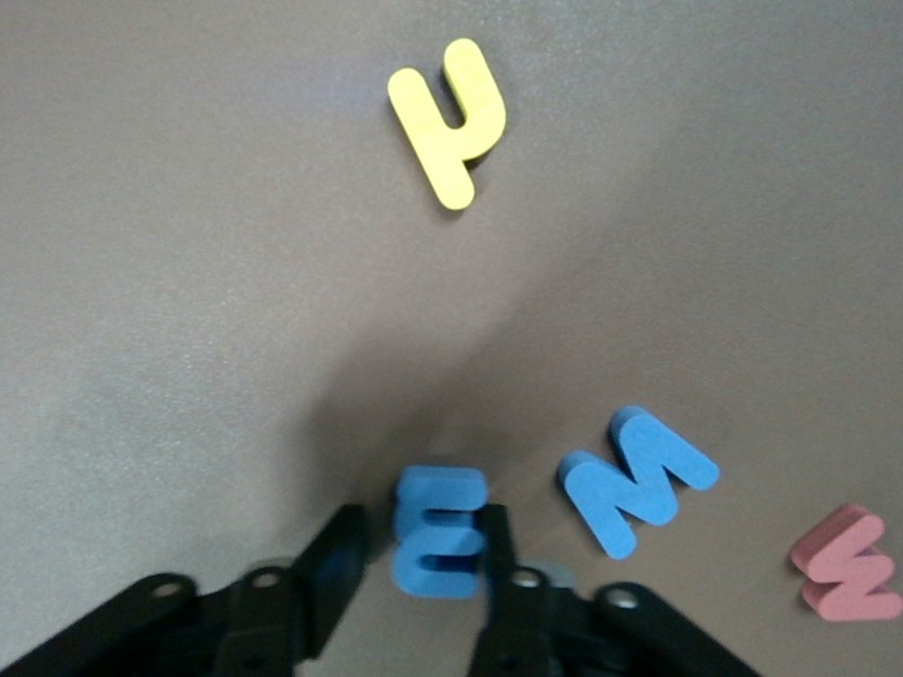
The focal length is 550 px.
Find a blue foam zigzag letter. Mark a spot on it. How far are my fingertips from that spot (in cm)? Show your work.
Where the fingertips would meet: at (421, 551), depth: about 16.4 cm
Blue foam zigzag letter: at (651, 447), depth: about 14.4 cm
Forward = object depth - fingertip depth = 14.4 - 16.4 = -2.0 cm
Right of the fingertips: about 6.2 cm
Down from the fingertips: about -3.5 cm
Total distance = sqrt(forward^2 + right^2 + down^2) = sqrt((-2.0)^2 + 6.2^2 + (-3.5)^2) = 7.4 cm
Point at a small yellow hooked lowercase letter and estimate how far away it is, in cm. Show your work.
Location: (443, 147)
Opposite edges: (413, 147), (503, 102)
Size in the image = sqrt((503 - 413)^2 + (147 - 102)^2) = 101 px
Physical size: about 2.3 cm
Distance = focal length * physical size / size in the image = 550 * 2.3 / 101 = 12.5 cm
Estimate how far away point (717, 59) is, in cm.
13.0
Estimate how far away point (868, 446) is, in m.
0.154
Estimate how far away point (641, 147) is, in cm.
13.4
